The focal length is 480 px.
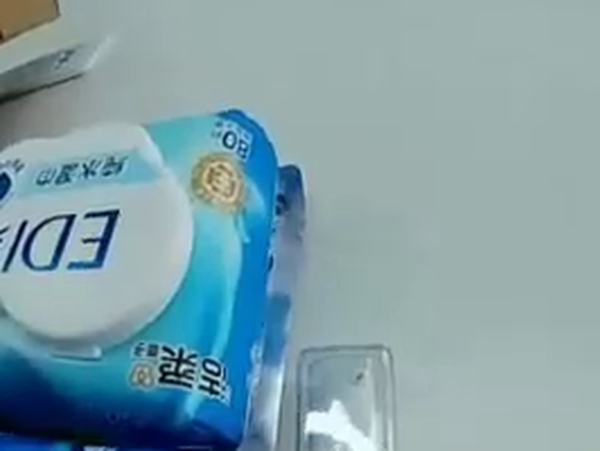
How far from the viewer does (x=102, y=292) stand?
106 mm

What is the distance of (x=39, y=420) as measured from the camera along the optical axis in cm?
11.4

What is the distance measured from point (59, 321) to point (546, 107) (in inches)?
9.15

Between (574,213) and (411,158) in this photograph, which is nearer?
(574,213)

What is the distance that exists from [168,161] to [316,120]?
11.4 centimetres

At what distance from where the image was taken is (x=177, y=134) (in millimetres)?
143

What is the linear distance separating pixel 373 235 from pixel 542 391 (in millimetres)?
86

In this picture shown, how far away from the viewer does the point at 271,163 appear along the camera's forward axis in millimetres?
155

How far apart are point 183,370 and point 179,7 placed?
13.32 inches

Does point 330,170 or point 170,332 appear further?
point 330,170

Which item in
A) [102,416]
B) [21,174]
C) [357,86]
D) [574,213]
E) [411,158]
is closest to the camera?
[102,416]

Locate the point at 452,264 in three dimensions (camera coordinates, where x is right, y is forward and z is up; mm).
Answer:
(57, 172, -14)

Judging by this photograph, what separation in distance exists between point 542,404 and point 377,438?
0.232 feet

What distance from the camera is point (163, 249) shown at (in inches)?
4.38

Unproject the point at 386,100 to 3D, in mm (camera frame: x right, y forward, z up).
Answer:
(43, 234, 65)

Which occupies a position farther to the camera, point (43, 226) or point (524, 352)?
point (524, 352)

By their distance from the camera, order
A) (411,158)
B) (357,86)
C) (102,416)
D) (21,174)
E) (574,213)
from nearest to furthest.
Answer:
(102,416)
(21,174)
(574,213)
(411,158)
(357,86)

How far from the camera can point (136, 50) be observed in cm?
32.2

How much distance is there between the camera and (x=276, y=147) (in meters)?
0.225

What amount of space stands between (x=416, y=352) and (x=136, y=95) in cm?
22.9

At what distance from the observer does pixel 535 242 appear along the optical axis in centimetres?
17.2

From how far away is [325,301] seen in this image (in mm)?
171

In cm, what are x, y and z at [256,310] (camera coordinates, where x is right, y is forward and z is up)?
(-1.2, 13.2, -2.3)
